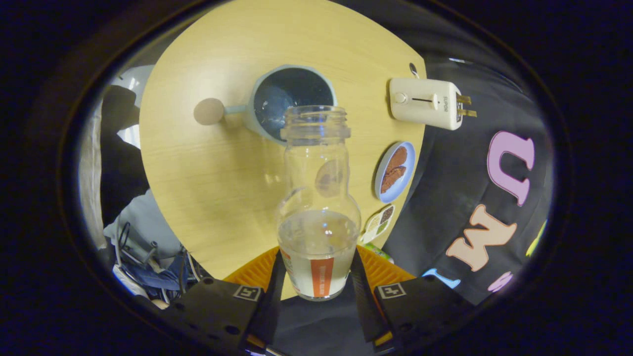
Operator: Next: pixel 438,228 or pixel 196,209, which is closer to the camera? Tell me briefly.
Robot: Of pixel 438,228 and pixel 196,209, the camera is closer to pixel 196,209.
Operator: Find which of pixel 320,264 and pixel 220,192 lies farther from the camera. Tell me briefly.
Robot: Between pixel 320,264 and pixel 220,192, the more distant from the lens is pixel 220,192.
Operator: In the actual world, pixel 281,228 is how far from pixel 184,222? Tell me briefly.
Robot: Going straight from pixel 281,228 to pixel 184,222 covers 25.3cm.
